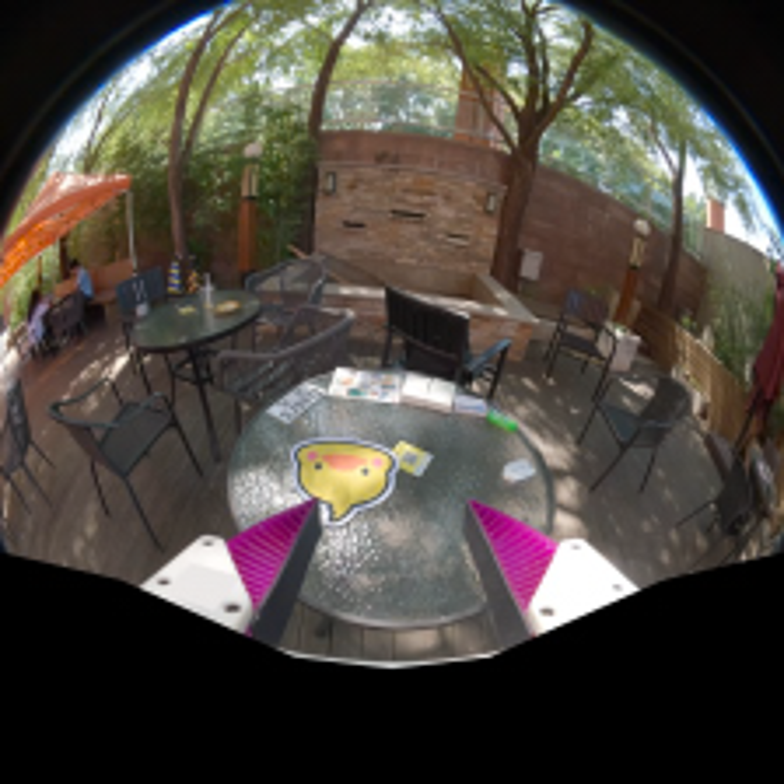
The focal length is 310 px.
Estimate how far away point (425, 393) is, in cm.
89.5
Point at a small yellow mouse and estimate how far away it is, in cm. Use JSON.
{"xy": [344, 470], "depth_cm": 65.9}
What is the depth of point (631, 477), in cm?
165.9
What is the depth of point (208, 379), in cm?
141.3
